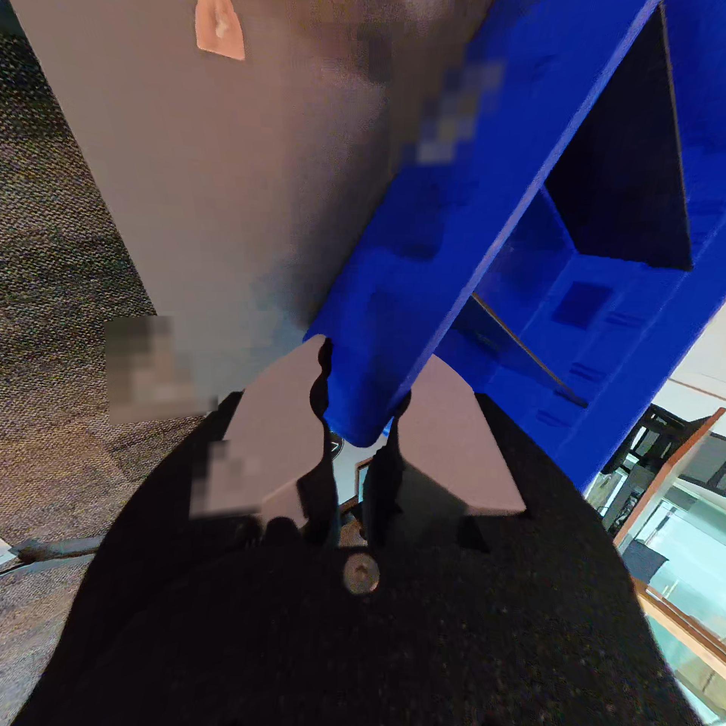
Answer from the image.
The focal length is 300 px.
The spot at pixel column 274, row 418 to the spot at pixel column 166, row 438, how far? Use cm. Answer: Best guess: 99.0 centimeters.
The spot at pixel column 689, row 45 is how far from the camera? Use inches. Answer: It's 7.4 inches away.
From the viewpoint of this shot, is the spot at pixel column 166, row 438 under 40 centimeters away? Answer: No
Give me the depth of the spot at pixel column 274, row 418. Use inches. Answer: Looks like 3.3 inches.
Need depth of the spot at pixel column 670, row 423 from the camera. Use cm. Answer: The camera is 214.1 centimeters from the spot at pixel column 670, row 423.
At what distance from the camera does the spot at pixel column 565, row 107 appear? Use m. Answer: Maybe 0.089 meters.
